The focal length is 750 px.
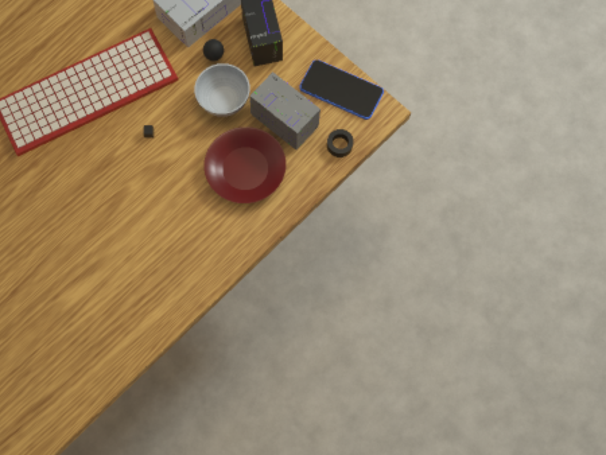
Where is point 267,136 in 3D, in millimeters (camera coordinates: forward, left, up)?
(1489, 71, 177)

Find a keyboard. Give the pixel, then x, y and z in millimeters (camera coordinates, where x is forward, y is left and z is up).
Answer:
[84, 92], at (1512, 441, 272)

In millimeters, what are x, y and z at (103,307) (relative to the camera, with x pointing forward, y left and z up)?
(1388, 378, -151)

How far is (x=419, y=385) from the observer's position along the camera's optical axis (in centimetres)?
197.5

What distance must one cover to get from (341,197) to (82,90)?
0.856m

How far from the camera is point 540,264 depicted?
6.868ft

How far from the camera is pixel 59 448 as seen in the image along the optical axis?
1.302m

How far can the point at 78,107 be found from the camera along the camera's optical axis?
4.926 ft

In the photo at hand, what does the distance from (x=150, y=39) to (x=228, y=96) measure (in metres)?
0.204

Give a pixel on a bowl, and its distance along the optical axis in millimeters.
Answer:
[222,89], 1537 millimeters

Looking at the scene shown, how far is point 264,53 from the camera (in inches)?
59.89

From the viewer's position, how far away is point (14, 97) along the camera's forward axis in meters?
1.506

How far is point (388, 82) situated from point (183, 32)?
88.1 centimetres

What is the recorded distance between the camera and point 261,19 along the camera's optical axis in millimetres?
1512

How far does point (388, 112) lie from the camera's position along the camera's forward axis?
1535 millimetres
